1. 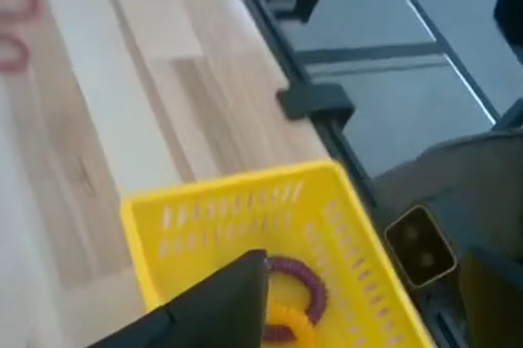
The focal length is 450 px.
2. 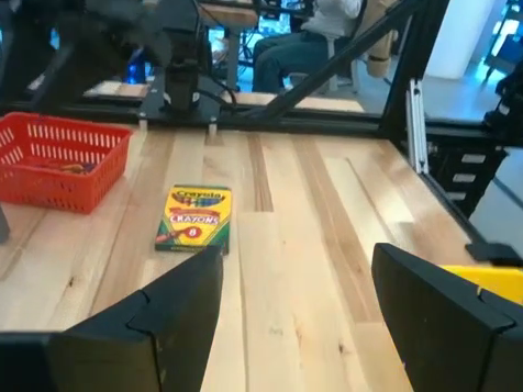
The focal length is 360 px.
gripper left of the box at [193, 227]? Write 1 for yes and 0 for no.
0
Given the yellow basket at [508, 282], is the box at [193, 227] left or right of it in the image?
left
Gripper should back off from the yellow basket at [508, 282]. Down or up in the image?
up
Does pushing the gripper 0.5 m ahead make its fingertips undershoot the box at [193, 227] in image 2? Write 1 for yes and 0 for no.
0
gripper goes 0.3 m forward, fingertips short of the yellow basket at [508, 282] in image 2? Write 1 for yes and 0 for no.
0
